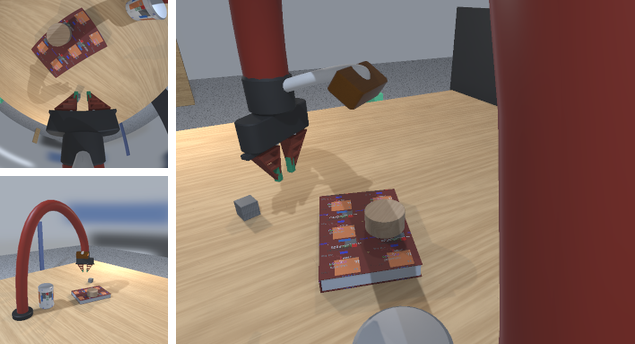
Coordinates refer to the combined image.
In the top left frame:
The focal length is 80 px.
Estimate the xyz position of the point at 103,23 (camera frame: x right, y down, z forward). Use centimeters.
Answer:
(5.8, -17.5, 16.4)

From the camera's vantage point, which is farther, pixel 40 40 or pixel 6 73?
pixel 6 73

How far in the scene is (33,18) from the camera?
0.138 meters

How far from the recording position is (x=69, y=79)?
0.276 metres

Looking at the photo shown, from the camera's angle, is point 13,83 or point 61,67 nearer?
point 61,67

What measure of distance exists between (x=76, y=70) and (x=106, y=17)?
0.199 metres

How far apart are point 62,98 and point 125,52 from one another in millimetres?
317

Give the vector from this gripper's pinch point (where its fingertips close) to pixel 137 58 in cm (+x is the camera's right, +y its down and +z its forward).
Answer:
(20.1, -11.3, 6.1)

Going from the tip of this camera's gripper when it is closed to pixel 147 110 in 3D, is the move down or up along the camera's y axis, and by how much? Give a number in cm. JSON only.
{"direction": "down", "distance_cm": 81.2}

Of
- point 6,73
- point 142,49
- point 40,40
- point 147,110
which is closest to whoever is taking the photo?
point 40,40

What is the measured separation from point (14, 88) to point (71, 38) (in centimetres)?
41.0

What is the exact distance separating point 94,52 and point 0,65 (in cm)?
46.3

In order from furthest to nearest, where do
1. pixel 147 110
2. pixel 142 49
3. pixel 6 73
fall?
pixel 147 110, pixel 6 73, pixel 142 49

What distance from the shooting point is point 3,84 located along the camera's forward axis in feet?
0.931

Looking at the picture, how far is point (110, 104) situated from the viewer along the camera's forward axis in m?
0.367

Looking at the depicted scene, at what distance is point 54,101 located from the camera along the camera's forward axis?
348 mm

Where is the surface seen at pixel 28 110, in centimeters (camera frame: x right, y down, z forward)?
(-39.0, 18.4, 41.6)

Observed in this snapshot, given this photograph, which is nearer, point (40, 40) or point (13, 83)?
point (40, 40)

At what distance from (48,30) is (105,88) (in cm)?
28.0

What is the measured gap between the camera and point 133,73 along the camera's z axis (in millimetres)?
260

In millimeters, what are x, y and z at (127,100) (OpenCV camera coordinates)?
(234, 85, 352)

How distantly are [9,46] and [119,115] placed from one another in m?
0.702

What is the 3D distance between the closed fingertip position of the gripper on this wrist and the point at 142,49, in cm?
26.6

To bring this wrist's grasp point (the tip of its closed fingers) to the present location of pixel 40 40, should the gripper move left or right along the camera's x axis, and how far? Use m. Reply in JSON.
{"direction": "left", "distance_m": 0.123}

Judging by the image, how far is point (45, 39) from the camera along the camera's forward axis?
0.169m

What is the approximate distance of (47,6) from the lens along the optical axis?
12.2cm

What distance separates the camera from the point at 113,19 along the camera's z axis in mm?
154
